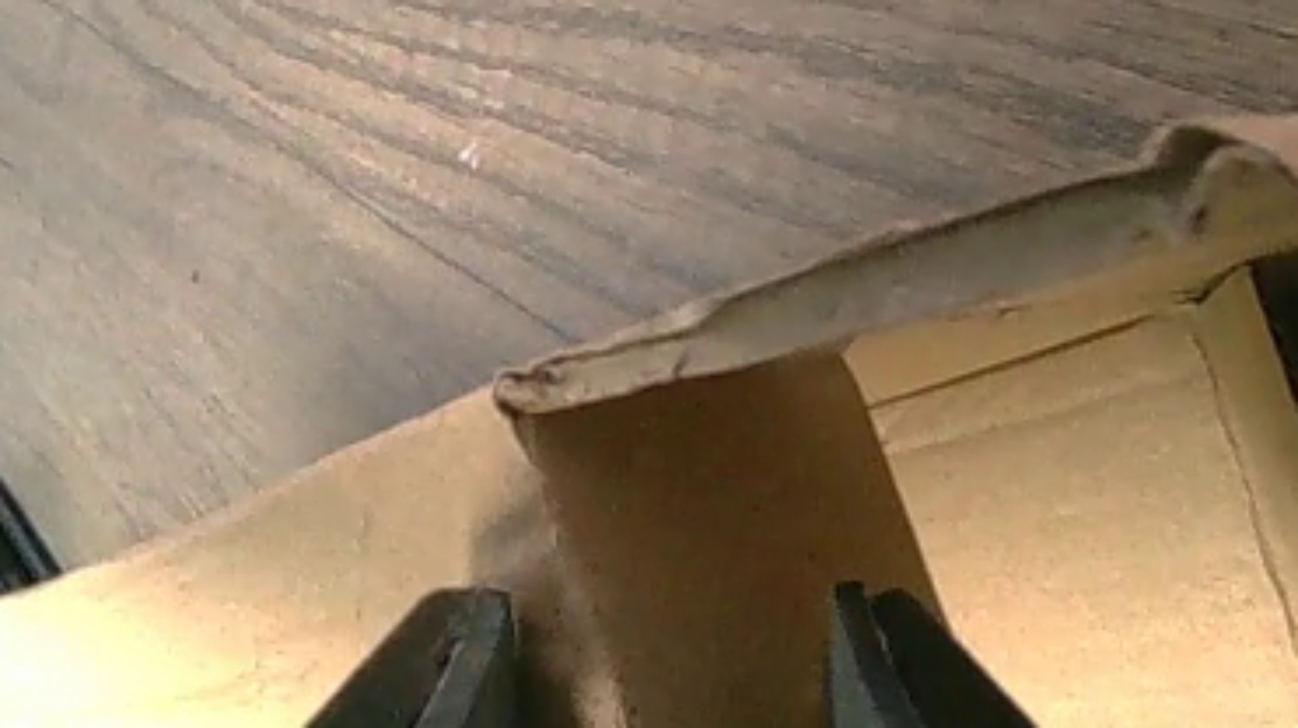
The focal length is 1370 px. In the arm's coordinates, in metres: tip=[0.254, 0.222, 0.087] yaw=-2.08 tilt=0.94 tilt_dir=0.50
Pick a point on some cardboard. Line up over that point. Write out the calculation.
Cardboard: at (1023, 411)
Spot straight below the gripper: (670, 668)
Error right in the image ~ -0.021 m, after correcting for the viewing angle (in raw pixels, the point is right of the landing spot)
Error up in the image ~ 0.008 m
Image right, in the arm's axes = (cos(yaw), sin(yaw)) = (cos(-2.08), sin(-2.08)) = (-0.487, -0.873)
Image up, in the arm's axes = (-sin(yaw), cos(yaw)) = (0.873, -0.487)
Move = error right * image right + error up * image up = -0.021 * (-0.487, -0.873) + 0.008 * (0.873, -0.487) = (0.017, 0.014) m
Goal = tip + move = (0.254, 0.222) + (0.017, 0.014) = (0.271, 0.236) m
Distance to move = sqrt(0.017**2 + 0.014**2) = 0.022 m
Lined up to begin with (within 0.02 m)? 0.022 >= 0.02, so no
